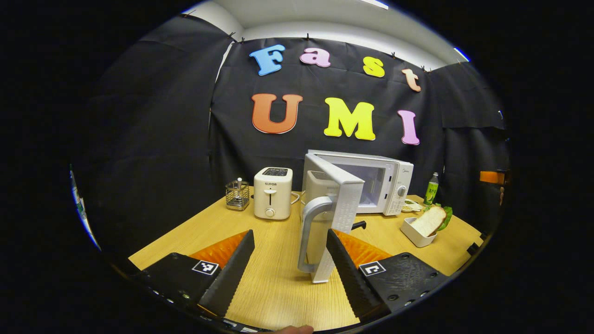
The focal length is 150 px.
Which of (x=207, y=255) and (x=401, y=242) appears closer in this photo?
(x=207, y=255)

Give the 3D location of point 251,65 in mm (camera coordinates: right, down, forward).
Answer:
(-319, -868, 794)

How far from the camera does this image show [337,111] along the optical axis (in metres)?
0.86

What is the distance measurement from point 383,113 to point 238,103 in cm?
98.8

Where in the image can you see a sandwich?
(430,220)

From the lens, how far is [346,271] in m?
0.08

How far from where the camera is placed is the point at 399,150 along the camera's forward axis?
854 mm

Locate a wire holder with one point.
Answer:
[237, 195]

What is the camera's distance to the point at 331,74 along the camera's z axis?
82.2cm

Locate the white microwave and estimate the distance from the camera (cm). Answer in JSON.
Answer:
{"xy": [371, 183], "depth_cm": 56.3}

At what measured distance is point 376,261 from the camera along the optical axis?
0.07 metres

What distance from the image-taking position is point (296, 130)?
2.890 feet

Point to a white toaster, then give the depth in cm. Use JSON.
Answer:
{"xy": [272, 192], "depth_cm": 44.4}

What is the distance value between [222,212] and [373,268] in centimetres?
53.4

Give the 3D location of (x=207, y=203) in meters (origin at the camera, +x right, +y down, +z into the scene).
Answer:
(-0.578, 0.255, 0.828)

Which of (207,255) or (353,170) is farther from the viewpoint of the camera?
(353,170)

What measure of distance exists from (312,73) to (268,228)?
1060 millimetres

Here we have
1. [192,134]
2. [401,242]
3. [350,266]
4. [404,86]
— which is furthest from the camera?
[404,86]

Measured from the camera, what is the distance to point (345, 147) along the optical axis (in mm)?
898

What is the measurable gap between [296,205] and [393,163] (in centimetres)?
43.8

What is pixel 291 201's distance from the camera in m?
0.67
